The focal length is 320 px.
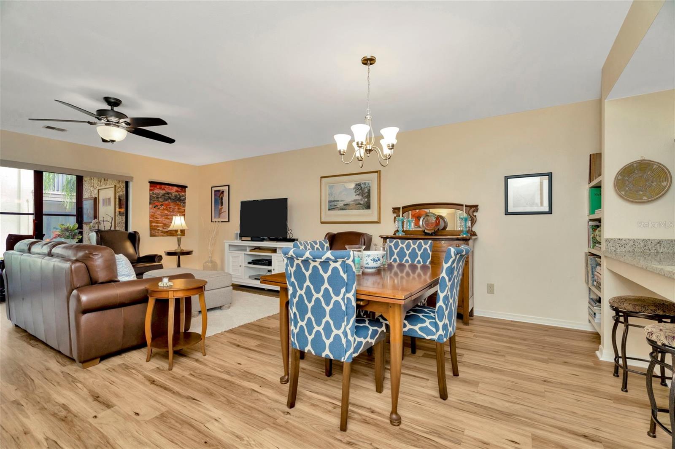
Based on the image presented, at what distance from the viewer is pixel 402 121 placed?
13.4ft

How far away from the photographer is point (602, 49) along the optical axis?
8.08ft

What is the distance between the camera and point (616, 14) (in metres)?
2.05

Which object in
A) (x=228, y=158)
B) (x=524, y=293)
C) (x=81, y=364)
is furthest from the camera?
(x=228, y=158)

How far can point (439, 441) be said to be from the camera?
1.64 meters

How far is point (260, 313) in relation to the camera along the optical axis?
4.06 m

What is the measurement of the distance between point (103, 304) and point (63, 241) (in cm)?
99

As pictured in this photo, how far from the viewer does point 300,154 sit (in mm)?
5555

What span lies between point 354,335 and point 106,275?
6.80ft

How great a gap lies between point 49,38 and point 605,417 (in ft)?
14.6

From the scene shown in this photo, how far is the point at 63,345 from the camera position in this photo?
2.52 m

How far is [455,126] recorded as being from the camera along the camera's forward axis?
4.14m

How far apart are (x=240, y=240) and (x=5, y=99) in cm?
355

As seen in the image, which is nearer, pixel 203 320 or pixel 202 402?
pixel 202 402

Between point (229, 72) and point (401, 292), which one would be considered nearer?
point (401, 292)

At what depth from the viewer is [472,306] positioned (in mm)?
3961

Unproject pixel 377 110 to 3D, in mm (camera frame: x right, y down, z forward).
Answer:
(463, -1331, 3717)

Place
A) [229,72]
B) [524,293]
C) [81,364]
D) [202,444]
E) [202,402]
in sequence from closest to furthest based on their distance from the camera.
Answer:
[202,444] → [202,402] → [81,364] → [229,72] → [524,293]

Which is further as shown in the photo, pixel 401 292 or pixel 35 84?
pixel 35 84

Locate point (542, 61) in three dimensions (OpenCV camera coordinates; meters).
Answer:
(1.69, -1.35, 2.64)

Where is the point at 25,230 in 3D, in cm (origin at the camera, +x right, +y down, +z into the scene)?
(-471, 9, 482)

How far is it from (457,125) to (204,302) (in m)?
3.59

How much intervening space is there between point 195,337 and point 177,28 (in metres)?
2.40
